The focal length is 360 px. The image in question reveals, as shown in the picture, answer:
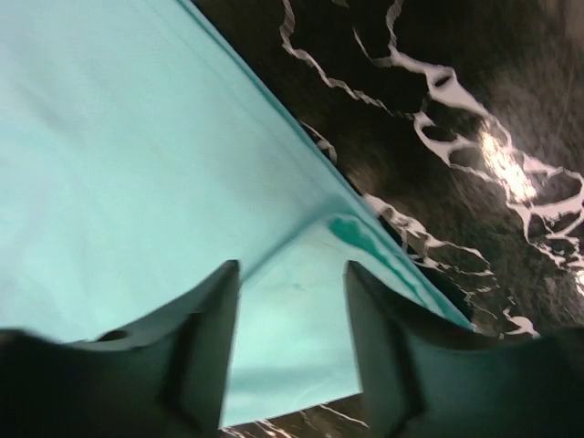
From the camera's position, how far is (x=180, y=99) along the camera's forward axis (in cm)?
16.4

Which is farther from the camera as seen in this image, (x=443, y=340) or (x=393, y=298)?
(x=393, y=298)

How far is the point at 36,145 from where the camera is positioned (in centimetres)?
20.9

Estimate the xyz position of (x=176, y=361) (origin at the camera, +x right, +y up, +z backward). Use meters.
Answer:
(-0.024, -0.027, -0.070)

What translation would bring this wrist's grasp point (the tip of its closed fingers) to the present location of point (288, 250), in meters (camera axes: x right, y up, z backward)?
(-0.002, 0.005, -0.041)

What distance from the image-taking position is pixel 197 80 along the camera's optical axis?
0.157 metres

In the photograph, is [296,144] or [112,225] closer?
[296,144]

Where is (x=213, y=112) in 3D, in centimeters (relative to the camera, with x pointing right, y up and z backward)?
(-3.8, 5.0, -16.3)

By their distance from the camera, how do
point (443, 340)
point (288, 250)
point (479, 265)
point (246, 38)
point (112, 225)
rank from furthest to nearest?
point (112, 225)
point (288, 250)
point (479, 265)
point (246, 38)
point (443, 340)

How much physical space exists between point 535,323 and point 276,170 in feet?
0.476

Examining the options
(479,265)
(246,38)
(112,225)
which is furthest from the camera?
(112,225)

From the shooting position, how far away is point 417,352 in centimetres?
6.3

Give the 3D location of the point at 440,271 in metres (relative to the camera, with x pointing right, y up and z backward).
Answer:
(0.070, -0.024, -0.172)

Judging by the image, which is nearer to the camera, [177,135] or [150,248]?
[177,135]

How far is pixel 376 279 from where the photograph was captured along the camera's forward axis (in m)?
0.121

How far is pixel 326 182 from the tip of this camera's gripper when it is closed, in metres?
0.043

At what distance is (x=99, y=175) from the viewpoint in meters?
0.206

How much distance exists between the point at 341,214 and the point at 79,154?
0.500 feet

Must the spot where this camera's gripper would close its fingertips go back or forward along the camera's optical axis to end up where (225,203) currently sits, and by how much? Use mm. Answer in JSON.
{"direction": "forward", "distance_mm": 39}

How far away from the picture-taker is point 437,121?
13.8 centimetres

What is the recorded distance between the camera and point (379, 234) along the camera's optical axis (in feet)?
0.560

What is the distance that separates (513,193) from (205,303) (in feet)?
0.413

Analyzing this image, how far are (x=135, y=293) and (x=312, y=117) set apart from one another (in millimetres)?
188

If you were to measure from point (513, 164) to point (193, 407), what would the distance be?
138mm

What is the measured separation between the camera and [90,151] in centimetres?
19.8

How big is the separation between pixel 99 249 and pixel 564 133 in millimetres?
264

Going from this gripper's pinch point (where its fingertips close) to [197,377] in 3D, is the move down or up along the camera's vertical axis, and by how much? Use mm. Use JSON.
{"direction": "down", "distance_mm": 17}
